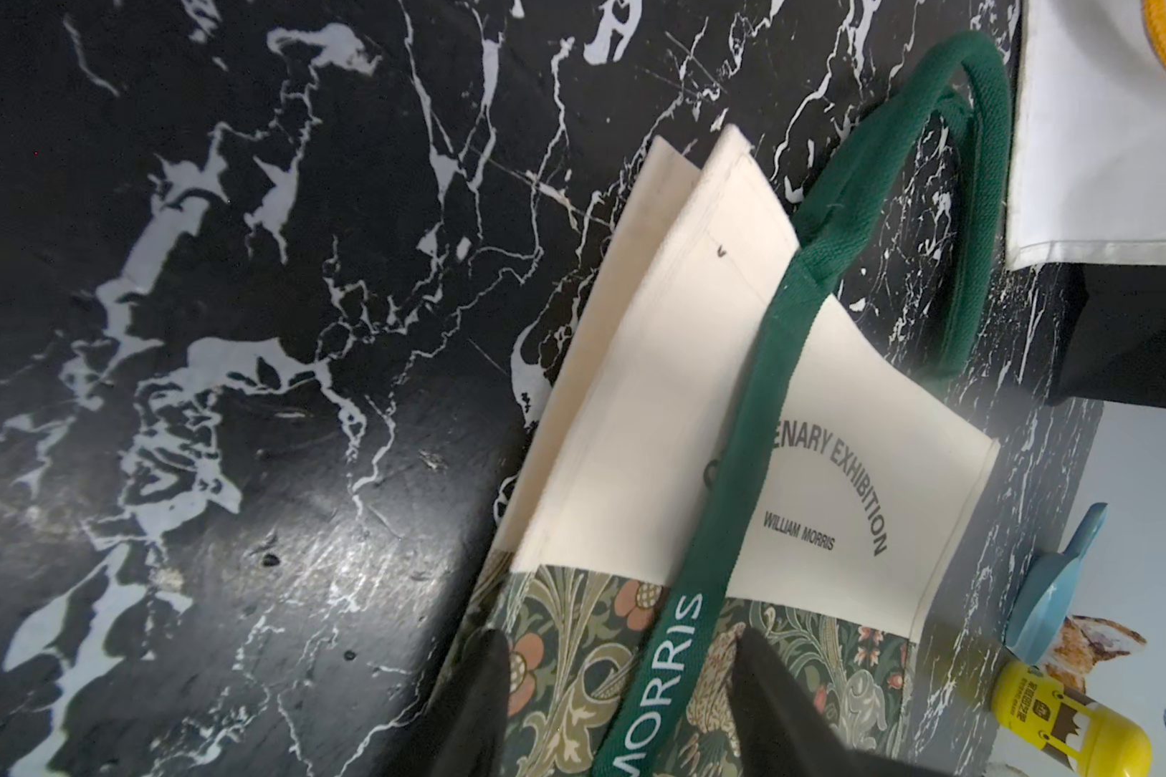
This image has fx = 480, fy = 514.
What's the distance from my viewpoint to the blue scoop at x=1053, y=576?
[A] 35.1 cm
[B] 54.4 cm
[B] 54.4 cm
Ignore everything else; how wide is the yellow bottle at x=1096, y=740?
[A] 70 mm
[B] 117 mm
[A] 70 mm
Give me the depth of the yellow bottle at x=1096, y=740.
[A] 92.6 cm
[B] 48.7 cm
[B] 48.7 cm
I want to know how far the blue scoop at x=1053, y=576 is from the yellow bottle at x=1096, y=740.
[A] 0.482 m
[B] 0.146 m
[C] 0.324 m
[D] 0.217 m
[B] 0.146 m
